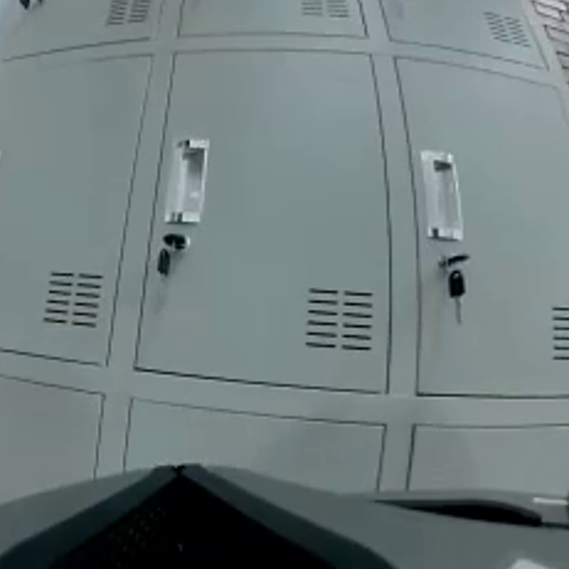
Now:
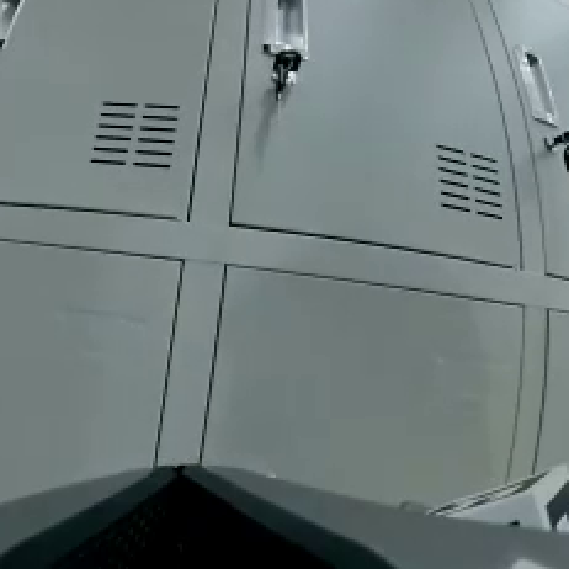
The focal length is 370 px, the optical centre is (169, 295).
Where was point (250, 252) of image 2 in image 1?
[149, 389]
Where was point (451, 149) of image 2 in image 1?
[325, 291]
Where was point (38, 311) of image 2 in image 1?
[16, 425]
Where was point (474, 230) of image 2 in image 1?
[339, 363]
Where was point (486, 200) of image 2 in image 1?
[355, 334]
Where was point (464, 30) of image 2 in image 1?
[366, 151]
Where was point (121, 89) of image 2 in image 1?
[63, 261]
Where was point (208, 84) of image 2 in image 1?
[122, 255]
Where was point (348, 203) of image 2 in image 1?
[224, 350]
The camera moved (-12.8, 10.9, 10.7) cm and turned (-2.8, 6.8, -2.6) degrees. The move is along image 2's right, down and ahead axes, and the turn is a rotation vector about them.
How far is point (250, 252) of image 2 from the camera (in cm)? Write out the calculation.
Same point in image 1: (149, 389)
Lens distortion: small
With the camera's turn undone = (149, 389) rotated by (2.8, -6.8, 2.6) degrees = (101, 369)
Disparity in x = 101 - 250 = -149 px
Pixels from centre = 101 - 169 = -68 px
Depth = (focal length × move right - pixels from centre × move ahead) / disparity = (370 × (-12.8) - (-68) × 10.7) / (-149) = (-4736 - (-727.6)) / (-149) = -4008.4 / (-149) = 26.9 cm
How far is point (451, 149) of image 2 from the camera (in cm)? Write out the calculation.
Same point in image 1: (325, 291)
Lens distortion: too large to triangulate
Depth ≈ 26.4 cm
